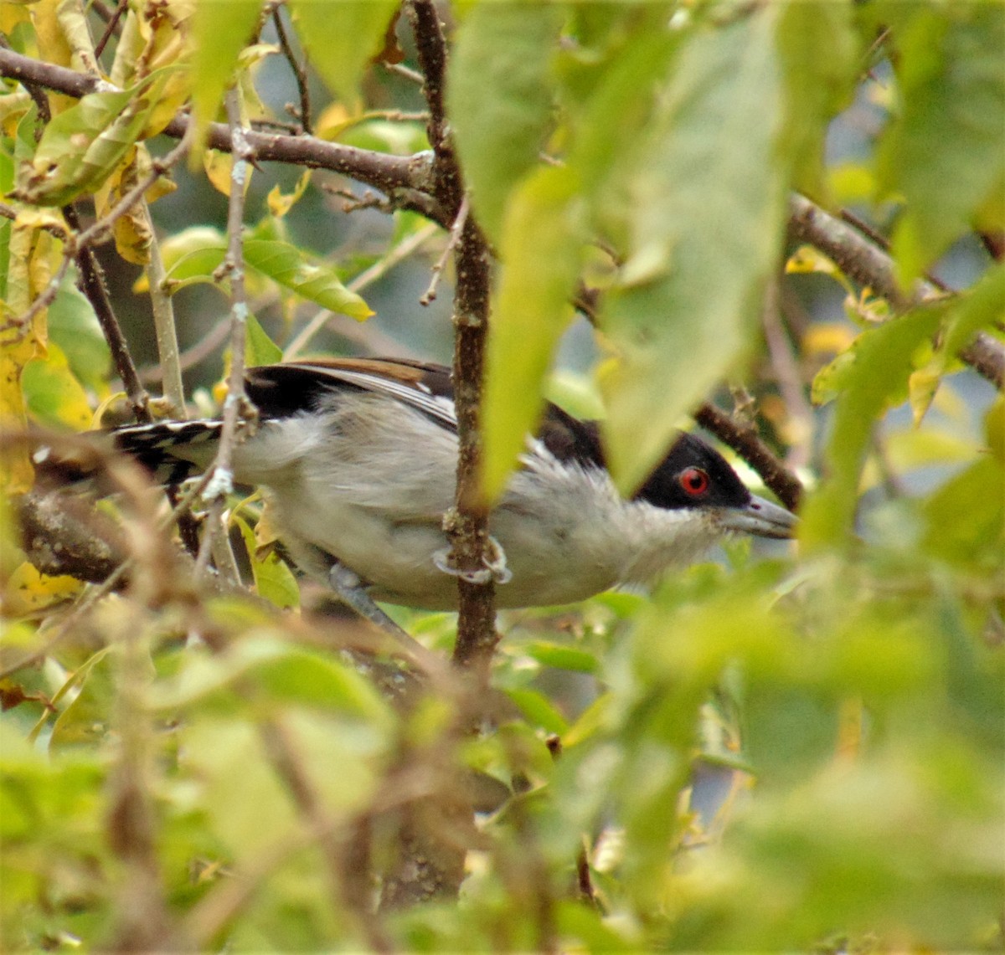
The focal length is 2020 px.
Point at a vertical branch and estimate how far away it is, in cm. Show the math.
Location: (236, 332)
Edges: (200, 569), (236, 91)
Size in pixels = √((236 - 200)² + (569 - 91)²) = 479 px
Actual size ≈ 13.0 cm
Depth = focal length · actual size / size in pixels = 2020 · 13.0 / 479 = 54.8 cm
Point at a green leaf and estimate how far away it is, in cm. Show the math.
Location: (693, 237)
Edges: (629, 490), (762, 8)
Size in pixels = √((762 - 629)² + (490 - 8)²) = 500 px
Actual size ≈ 9.9 cm
Depth = focal length · actual size / size in pixels = 2020 · 9.9 / 500 = 40.0 cm
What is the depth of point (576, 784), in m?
0.424
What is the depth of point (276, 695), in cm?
40.7
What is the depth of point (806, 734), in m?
0.404
